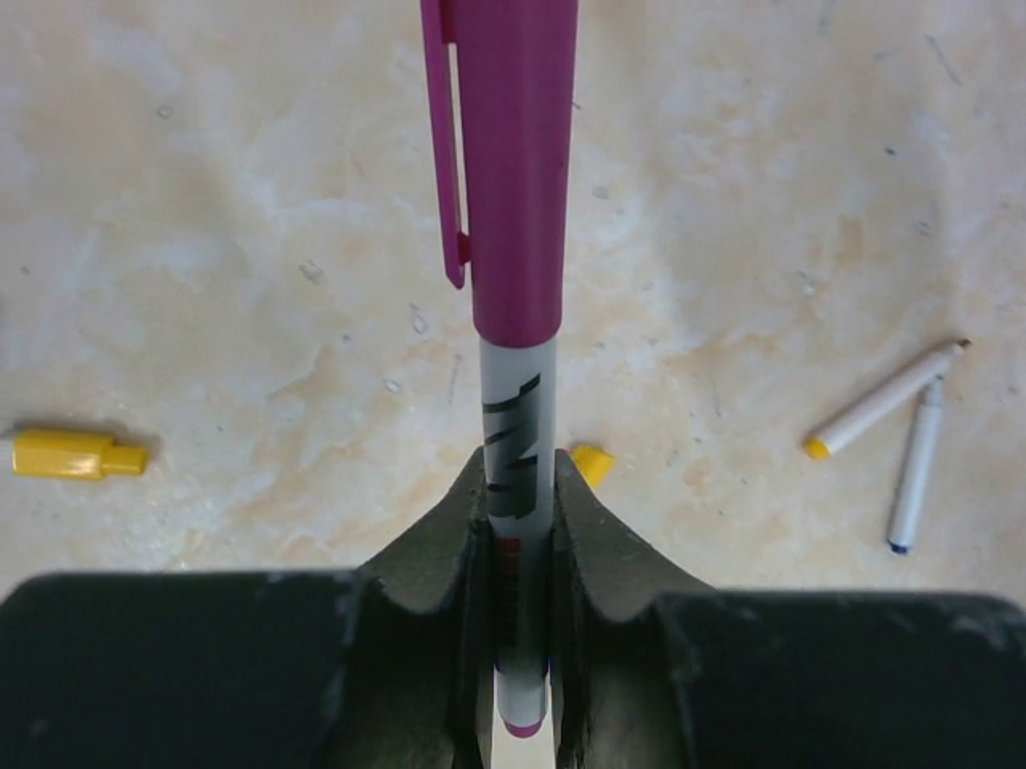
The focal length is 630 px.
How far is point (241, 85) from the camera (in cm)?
19.0
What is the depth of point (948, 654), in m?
0.032
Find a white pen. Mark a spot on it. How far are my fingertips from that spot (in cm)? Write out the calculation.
Where the fingertips would meet: pixel (525, 466), depth ≈ 14.9 cm
White pen: pixel (932, 401), depth ≈ 27.2 cm
Ahead = object depth − fingertip depth = 27.2 − 14.9 = 12.3 cm
Right of the fingertips ≈ 17.9 cm
Down from the fingertips ≈ -1.2 cm
Total distance = √(ahead² + right² + down²) = √(12.3² + 17.9² + (-1.2)²) = 21.8 cm
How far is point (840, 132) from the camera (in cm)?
23.9
